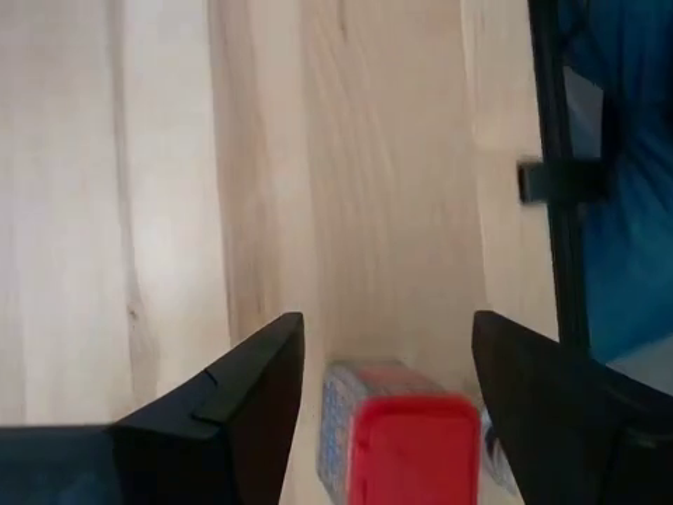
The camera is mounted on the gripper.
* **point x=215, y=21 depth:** 231 mm
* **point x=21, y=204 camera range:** 210 mm
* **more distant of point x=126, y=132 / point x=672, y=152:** point x=672, y=152
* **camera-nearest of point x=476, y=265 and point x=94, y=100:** point x=94, y=100
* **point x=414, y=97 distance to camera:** 250 mm
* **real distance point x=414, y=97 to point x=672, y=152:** 490 mm
